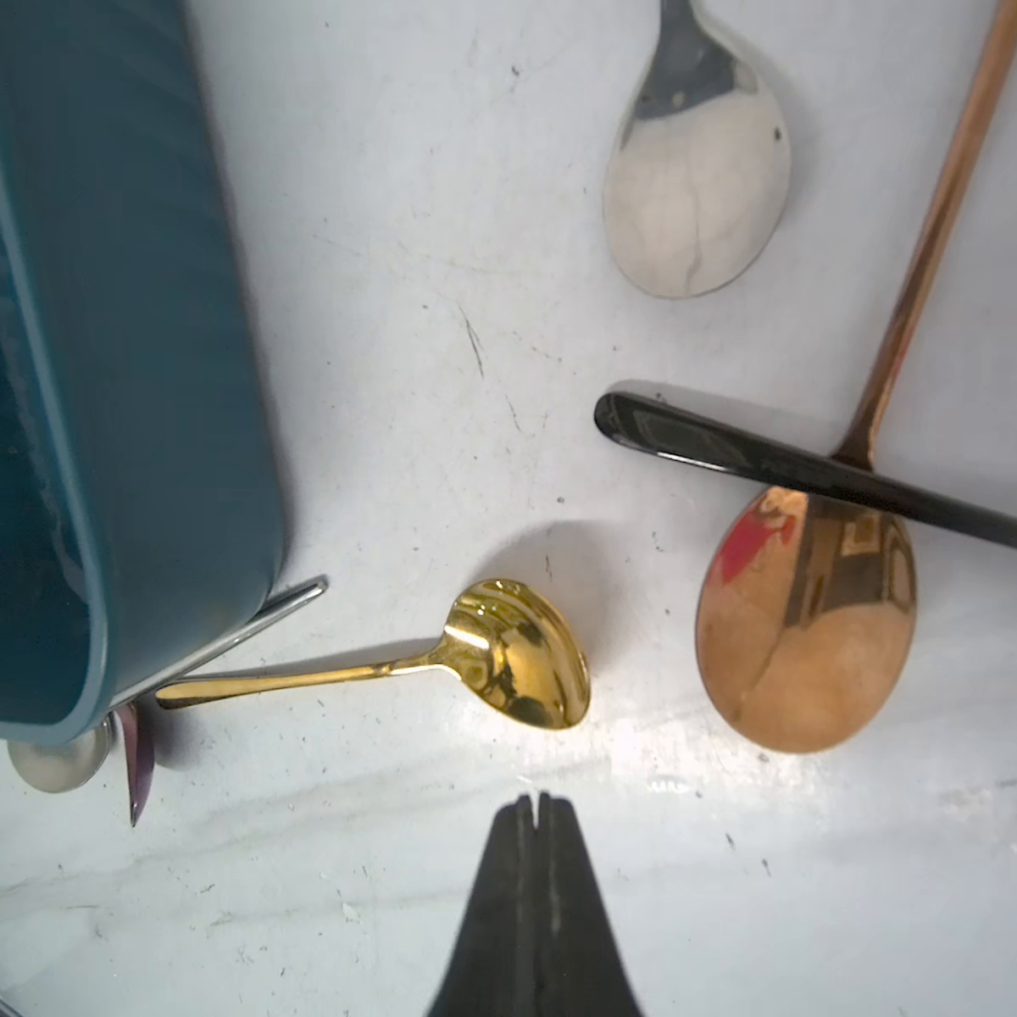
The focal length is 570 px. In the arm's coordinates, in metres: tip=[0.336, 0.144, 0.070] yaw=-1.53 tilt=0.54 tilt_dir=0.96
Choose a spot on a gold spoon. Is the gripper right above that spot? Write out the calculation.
Gold spoon: pixel (808, 602)
Going straight down, the gripper lands at: (633, 688)
Error right in the picture ≈ 0.038 m
Error up in the picture ≈ 0.031 m
Picture right, in the arm's axes = (cos(yaw), sin(yaw)) = (cos(-1.53), sin(-1.53)) = (0.041, -0.999)
Picture up, in the arm's axes = (-sin(yaw), cos(yaw)) = (0.999, 0.041)
Move = error right × picture right + error up × picture up = 0.038 × (0.041, -0.999) + 0.031 × (0.999, 0.041) = (0.033, -0.037) m
Target = tip + move = (0.336, 0.144) + (0.033, -0.037) = (0.369, 0.107) m
Length of the move = √(0.033² + (-0.037)²) = 0.050 m
Lined up (within 0.02 m)? 0.050 ≥ 0.02, so no
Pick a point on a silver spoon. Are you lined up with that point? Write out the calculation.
Silver spoon: pixel (695, 188)
Going straight down, the gripper lands at: (633, 688)
Error right in the picture ≈ 0.014 m
Error up in the picture ≈ 0.104 m
Picture right, in the arm's axes = (cos(yaw), sin(yaw)) = (cos(-1.53), sin(-1.53)) = (0.041, -0.999)
Picture up, in the arm's axes = (-sin(yaw), cos(yaw)) = (0.999, 0.041)
Move = error right × picture right + error up × picture up = 0.014 × (0.041, -0.999) + 0.104 × (0.999, 0.041) = (0.104, -0.010) m
Target = tip + move = (0.336, 0.144) + (0.104, -0.010) = (0.440, 0.134) m
Length of the move = √(0.104² + (-0.010)²) = 0.104 m
Lined up (within 0.02 m)? 0.104 ≥ 0.02, so no
